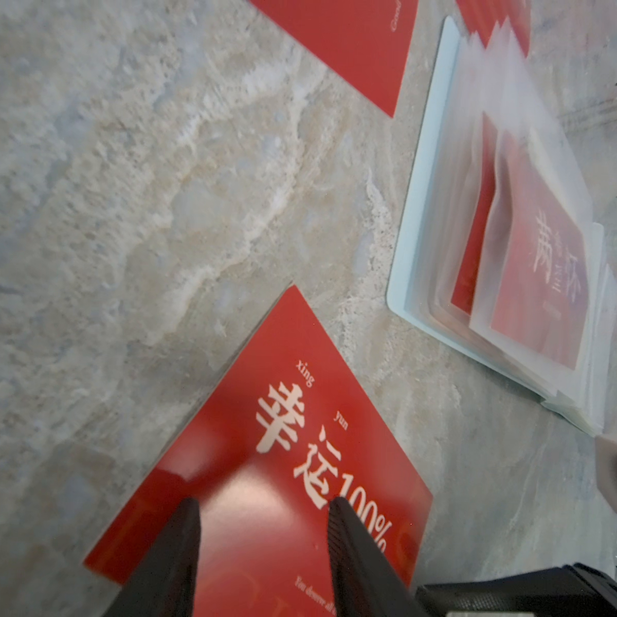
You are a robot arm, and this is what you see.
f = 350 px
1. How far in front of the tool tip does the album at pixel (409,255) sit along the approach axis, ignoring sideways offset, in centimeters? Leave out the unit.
9.0
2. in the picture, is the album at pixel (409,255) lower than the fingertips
no
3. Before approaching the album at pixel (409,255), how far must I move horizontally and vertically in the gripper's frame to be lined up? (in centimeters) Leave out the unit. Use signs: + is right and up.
(+6.6, +3.9)
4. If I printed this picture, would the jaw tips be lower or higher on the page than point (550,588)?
higher
